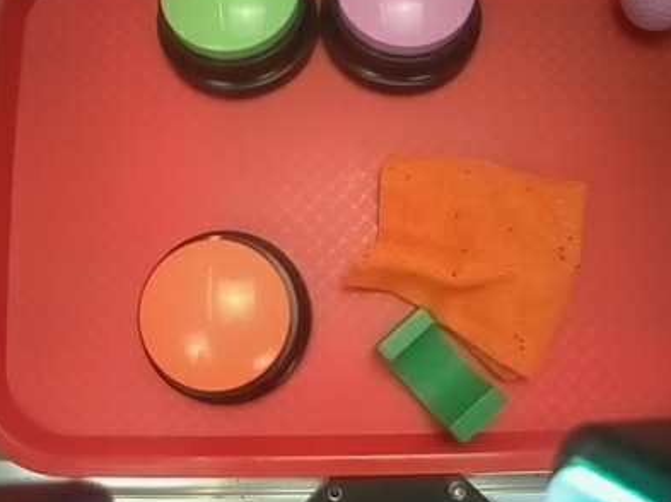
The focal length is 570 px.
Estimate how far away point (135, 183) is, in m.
0.29
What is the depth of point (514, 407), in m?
0.28
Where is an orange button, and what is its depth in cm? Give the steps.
Position in the image: (219, 316)
Opposite edges: (139, 317), (309, 317)
Span in pixels = 309 - 139 = 170 px
Actual span: about 7.8 cm
Depth = focal length * actual span / span in pixels = 570 * 7.8 / 170 = 26.2 cm
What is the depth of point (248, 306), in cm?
25.3
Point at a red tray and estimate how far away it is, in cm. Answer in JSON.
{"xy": [70, 151], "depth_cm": 29.2}
